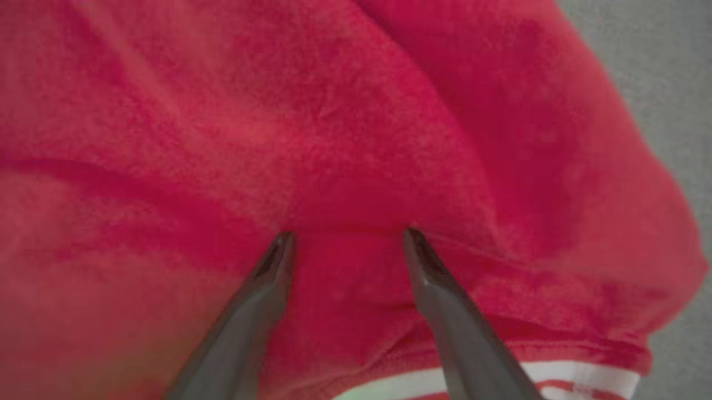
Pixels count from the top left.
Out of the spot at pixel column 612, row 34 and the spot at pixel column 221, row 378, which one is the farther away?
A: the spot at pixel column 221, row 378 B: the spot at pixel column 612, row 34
B
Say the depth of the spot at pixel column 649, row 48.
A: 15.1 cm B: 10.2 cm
A
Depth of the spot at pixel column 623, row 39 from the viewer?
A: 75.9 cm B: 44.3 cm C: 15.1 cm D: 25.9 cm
C
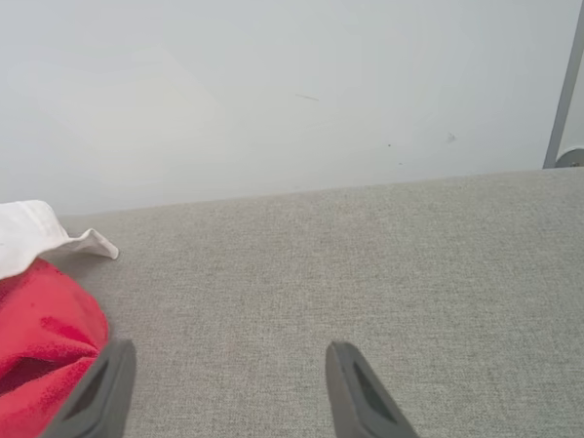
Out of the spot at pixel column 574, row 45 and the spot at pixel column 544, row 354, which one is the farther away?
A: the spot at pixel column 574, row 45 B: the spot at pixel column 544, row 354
A
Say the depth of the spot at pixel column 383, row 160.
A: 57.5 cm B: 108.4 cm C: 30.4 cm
A
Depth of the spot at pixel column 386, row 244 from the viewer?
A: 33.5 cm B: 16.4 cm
A
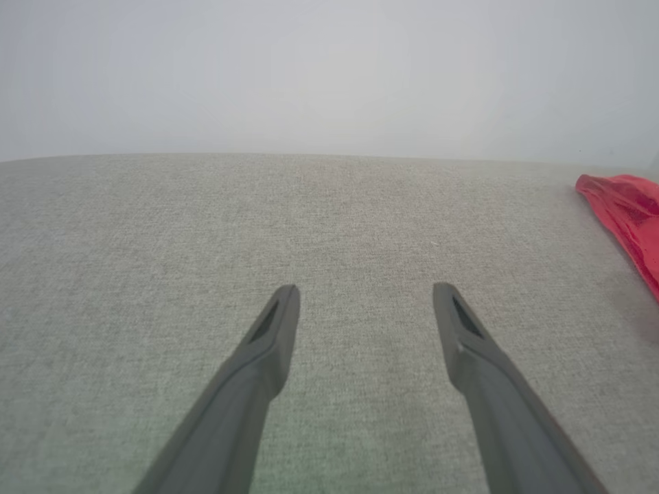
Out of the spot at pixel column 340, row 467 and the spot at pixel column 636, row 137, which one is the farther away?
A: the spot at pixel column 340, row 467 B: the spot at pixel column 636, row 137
B
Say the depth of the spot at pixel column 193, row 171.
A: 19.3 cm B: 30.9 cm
B
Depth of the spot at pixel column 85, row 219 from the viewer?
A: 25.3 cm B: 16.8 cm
A
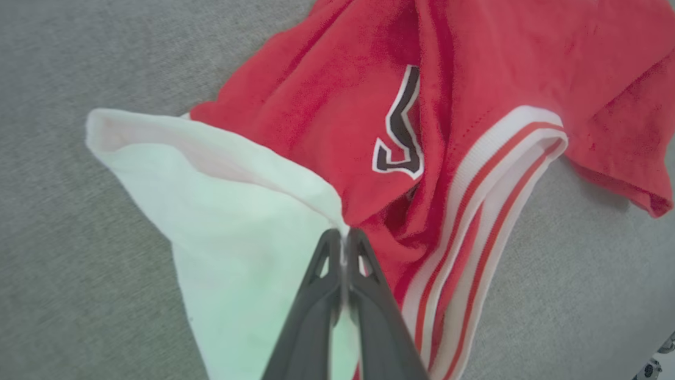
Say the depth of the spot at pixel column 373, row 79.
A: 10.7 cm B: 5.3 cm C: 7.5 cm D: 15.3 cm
D
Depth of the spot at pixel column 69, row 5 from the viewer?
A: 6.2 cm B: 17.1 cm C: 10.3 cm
B
